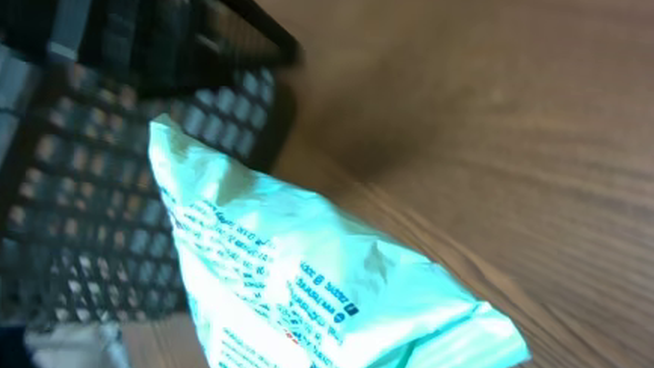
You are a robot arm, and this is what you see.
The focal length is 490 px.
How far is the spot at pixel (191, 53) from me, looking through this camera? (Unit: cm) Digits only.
27.3
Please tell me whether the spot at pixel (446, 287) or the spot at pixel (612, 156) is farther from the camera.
spot at pixel (612, 156)
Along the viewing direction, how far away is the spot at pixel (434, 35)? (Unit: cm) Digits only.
48.3
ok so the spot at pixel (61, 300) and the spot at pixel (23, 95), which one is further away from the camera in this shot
spot at pixel (61, 300)
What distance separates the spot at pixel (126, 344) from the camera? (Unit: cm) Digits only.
77.1
